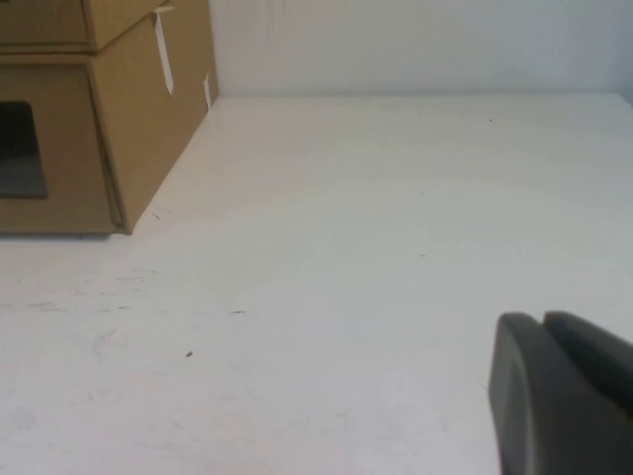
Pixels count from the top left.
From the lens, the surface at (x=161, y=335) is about 38.4 cm away.
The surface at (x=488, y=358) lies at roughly 35.9 cm from the camera.
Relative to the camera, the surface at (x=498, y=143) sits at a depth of 65.0 cm.
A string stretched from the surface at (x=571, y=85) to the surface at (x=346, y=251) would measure 49.4 cm.
